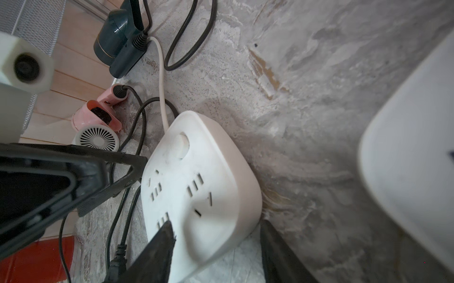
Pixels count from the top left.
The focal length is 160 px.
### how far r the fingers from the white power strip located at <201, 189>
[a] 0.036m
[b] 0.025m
[b] 0.025m

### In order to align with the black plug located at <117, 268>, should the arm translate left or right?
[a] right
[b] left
[b] left

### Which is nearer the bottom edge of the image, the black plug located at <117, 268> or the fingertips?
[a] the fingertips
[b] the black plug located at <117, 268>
[b] the black plug located at <117, 268>

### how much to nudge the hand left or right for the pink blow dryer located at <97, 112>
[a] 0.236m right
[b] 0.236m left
[b] 0.236m left

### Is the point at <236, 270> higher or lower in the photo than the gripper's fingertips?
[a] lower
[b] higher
[a] lower

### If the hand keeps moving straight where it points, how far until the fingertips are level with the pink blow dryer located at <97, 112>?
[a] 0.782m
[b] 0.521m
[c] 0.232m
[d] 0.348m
[c] 0.232m

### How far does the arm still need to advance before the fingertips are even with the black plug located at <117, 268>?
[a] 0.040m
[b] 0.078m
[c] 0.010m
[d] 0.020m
[a] 0.040m

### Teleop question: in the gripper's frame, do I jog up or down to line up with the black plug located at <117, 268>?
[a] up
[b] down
[b] down

